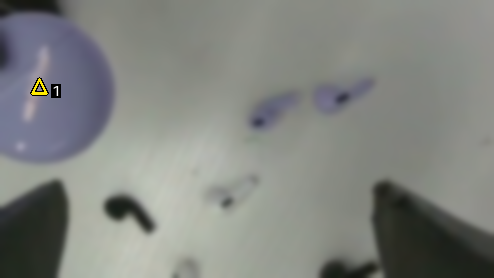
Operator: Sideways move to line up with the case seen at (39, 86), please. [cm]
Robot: Roughly 5.4 centimetres left.
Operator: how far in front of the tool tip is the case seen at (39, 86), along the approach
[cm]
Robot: Something like 3.2 centimetres.
